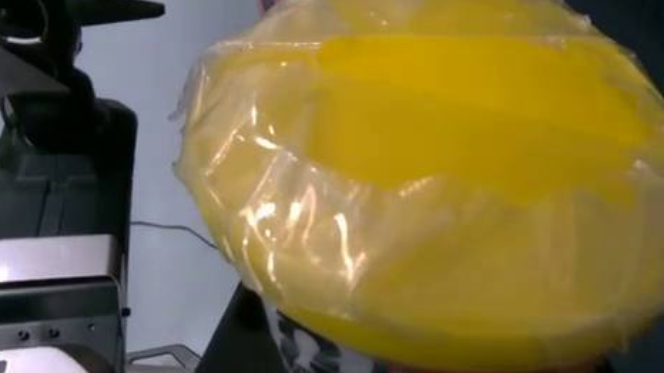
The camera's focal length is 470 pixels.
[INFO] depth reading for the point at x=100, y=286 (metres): 0.451
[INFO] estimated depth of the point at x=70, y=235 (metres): 0.484
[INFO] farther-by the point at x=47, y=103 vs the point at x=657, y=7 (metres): 0.146
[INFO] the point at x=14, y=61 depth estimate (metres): 0.441
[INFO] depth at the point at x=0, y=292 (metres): 0.439
